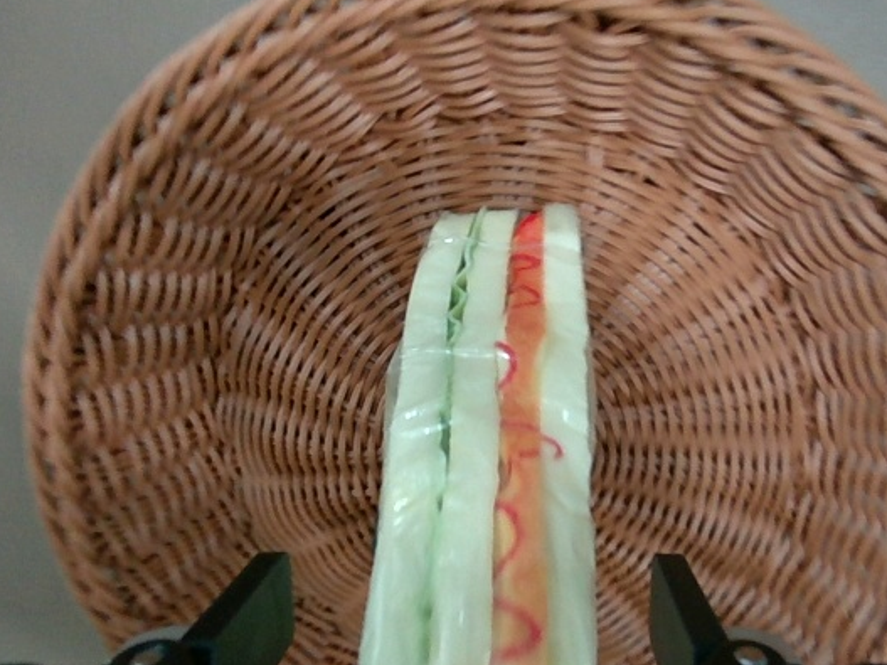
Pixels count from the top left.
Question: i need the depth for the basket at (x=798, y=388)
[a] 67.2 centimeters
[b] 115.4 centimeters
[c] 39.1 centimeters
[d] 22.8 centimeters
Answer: d

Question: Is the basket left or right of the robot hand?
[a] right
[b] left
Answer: a

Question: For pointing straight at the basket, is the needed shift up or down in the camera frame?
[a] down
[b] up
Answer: b

